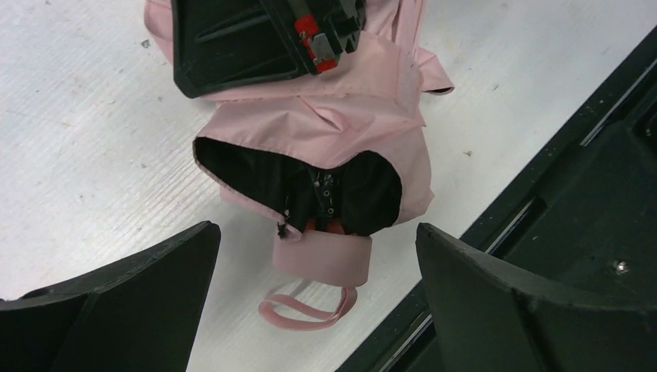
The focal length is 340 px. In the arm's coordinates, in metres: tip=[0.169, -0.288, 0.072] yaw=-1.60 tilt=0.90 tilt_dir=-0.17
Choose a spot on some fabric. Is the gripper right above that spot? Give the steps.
Fabric: pixel (311, 151)
Spot straight below the gripper: (312, 226)
Error right in the picture ≈ -0.003 m
Error up in the picture ≈ 0.033 m
Picture right, in the arm's axes = (cos(yaw), sin(yaw)) = (cos(-1.60), sin(-1.60)) = (-0.029, -1.000)
Picture up, in the arm's axes = (-sin(yaw), cos(yaw)) = (1.000, -0.029)
Move = error right × picture right + error up × picture up = -0.003 × (-0.029, -1.000) + 0.033 × (1.000, -0.029) = (0.033, 0.002) m
Target = tip + move = (0.169, -0.288) + (0.033, 0.002) = (0.202, -0.286) m
Distance to move = √(0.033² + 0.002²) = 0.033 m
Lined up (within 0.02 m)? 0.033 ≥ 0.02, so no
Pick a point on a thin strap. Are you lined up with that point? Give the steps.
Thin strap: pixel (288, 323)
Spot straight below the gripper: (312, 226)
Error right in the picture ≈ -0.008 m
Error up in the picture ≈ -0.064 m
Picture right, in the arm's axes = (cos(yaw), sin(yaw)) = (cos(-1.60), sin(-1.60)) = (-0.029, -1.000)
Picture up, in the arm's axes = (-sin(yaw), cos(yaw)) = (1.000, -0.029)
Move = error right × picture right + error up × picture up = -0.008 × (-0.029, -1.000) + (-0.064) × (1.000, -0.029) = (-0.064, 0.010) m
Target = tip + move = (0.169, -0.288) + (-0.064, 0.010) = (0.105, -0.278) m
Distance to move = √((-0.064)² + 0.010²) = 0.065 m
Lined up (within 0.02 m)? 0.065 ≥ 0.02, so no
